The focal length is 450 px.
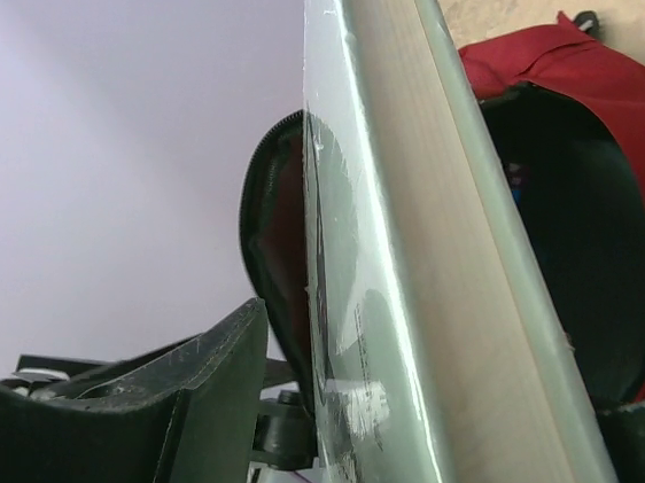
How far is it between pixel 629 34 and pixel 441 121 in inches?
14.22

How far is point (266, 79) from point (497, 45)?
428 millimetres

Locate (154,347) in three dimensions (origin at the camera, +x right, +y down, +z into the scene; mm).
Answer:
(-289, 182, 780)

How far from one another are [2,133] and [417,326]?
0.78 meters

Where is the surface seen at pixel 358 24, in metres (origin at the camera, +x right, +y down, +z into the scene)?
(0.008, -0.050, 0.105)

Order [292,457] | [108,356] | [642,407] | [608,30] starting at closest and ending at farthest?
[642,407], [608,30], [292,457], [108,356]

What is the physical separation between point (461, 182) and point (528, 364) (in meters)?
0.03

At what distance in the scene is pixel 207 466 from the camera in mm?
78

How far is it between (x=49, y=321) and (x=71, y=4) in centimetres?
47.8

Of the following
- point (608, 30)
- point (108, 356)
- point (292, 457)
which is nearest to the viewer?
point (608, 30)

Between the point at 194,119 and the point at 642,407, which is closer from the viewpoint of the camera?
the point at 642,407

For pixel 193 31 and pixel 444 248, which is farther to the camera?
pixel 193 31

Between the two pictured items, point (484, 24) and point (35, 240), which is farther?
point (35, 240)

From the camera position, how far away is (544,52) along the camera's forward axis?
1.023ft

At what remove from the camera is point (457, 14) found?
0.61 meters

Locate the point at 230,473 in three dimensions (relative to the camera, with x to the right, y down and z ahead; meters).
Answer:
(-0.019, 0.049, 0.094)

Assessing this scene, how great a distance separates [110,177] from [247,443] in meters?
0.68

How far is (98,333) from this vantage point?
0.75 metres

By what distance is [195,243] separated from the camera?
75.7cm

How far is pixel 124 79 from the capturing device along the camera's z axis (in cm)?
67.6

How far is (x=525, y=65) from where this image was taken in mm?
322

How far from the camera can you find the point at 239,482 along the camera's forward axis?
10.2 cm

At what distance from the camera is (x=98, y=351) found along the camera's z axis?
761mm
